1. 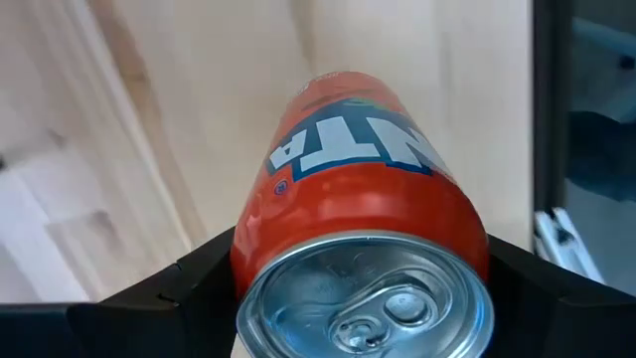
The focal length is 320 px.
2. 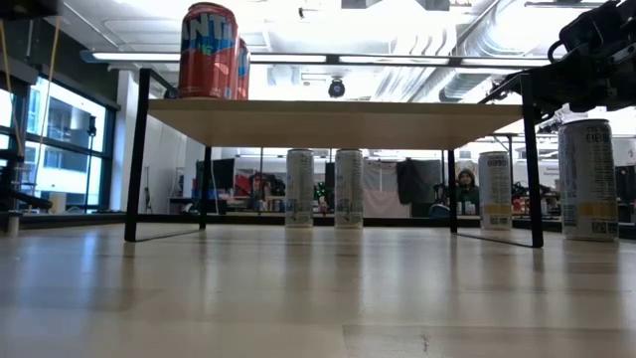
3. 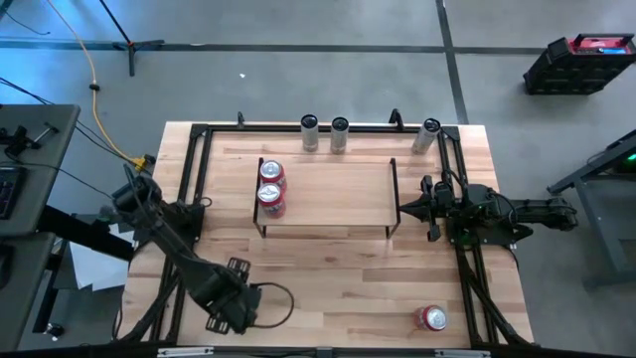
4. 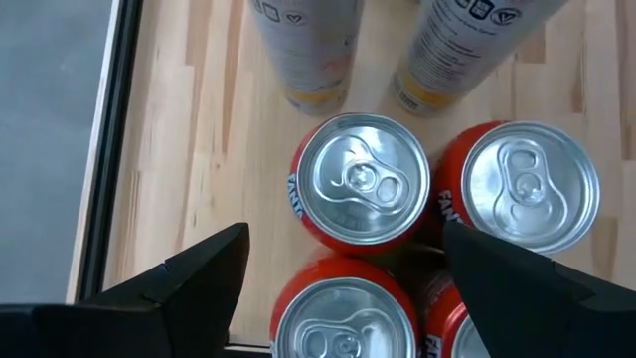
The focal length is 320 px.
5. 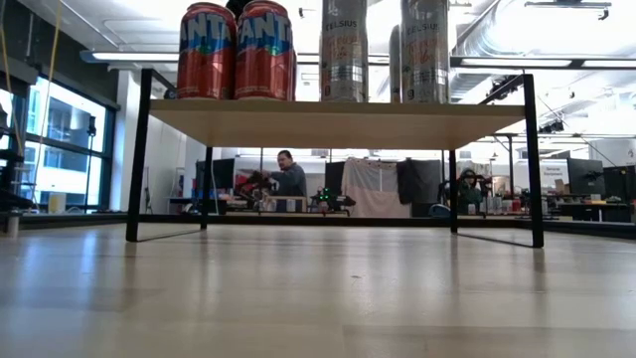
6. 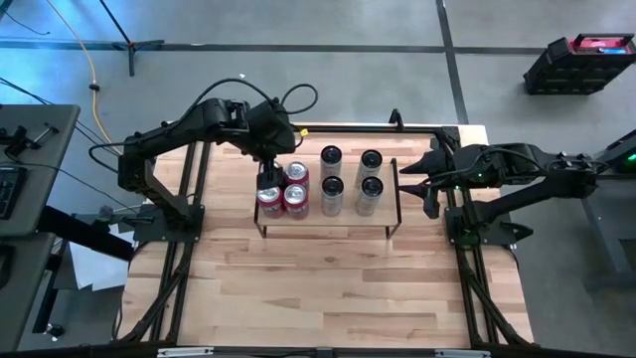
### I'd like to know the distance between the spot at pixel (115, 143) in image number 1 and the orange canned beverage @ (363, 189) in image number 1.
Around 18.5cm.

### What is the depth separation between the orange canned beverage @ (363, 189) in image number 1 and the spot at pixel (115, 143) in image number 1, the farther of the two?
Around 12.5cm.

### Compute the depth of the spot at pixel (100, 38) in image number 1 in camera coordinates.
Around 17.3cm.

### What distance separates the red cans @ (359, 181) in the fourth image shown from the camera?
Around 13.0cm.

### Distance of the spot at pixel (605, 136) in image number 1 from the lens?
Around 20.5cm.

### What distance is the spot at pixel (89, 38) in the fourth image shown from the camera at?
Around 137.2cm.

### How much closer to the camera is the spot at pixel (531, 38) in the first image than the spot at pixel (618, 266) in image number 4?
19.4cm.

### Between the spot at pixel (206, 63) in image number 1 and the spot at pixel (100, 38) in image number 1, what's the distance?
Around 5.7cm.

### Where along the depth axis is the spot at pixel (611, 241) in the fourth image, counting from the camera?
Around 37.9cm.

